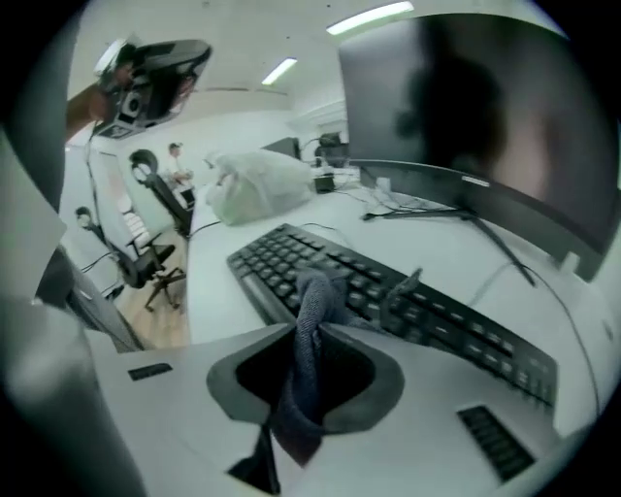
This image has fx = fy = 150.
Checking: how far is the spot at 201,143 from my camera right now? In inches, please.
111.2in
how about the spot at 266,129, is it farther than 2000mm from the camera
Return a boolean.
true
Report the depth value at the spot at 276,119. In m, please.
3.564m
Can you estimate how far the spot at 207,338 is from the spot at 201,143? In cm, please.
485.8cm
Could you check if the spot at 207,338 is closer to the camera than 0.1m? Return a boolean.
false
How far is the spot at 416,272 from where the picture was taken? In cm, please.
16.4cm
